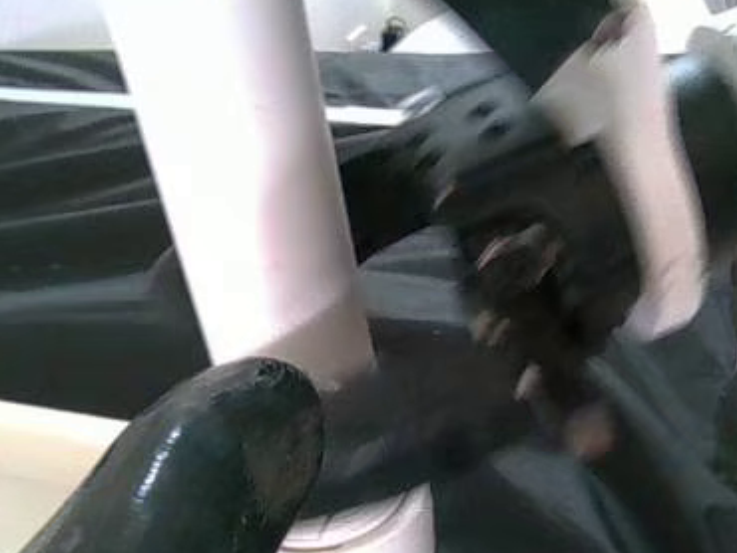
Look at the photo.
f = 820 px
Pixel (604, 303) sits 16.5 cm from the camera.
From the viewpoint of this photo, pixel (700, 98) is 17.8 cm away.
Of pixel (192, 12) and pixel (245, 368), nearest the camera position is pixel (245, 368).
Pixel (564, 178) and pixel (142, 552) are 11.5 cm apart.
